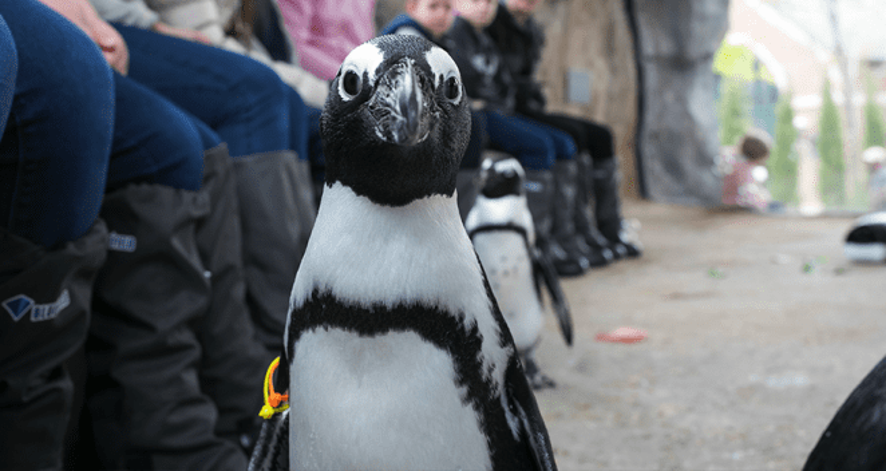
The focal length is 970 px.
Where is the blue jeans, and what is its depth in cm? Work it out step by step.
Position in the image: (218, 90)
Opposite edges: (114, 26), (303, 137)
Size in the image = sqrt((303 - 114)^2 + (137 - 26)^2) = 219 px
Actual size: about 34.3 cm
Depth = focal length * actual size / size in the image = 970 * 34.3 / 219 = 151.9 cm
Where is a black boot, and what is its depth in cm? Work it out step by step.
Position in the image: (229, 311)
Opposite edges: (216, 147), (248, 452)
Size in the image = sqrt((248 - 216)^2 + (452 - 147)^2) = 307 px
Actual size: about 43.4 cm
Depth = focal length * actual size / size in the image = 970 * 43.4 / 307 = 137.1 cm
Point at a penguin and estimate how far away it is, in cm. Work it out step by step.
Position in the image: (515, 261)
Opposite edges: (489, 159), (548, 387)
Size in the image = sqrt((548 - 489)^2 + (387 - 159)^2) = 236 px
Actual size: about 44.0 cm
Depth = focal length * actual size / size in the image = 970 * 44.0 / 236 = 180.8 cm
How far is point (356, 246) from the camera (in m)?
0.92
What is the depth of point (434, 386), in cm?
92.9
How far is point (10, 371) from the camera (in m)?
1.05
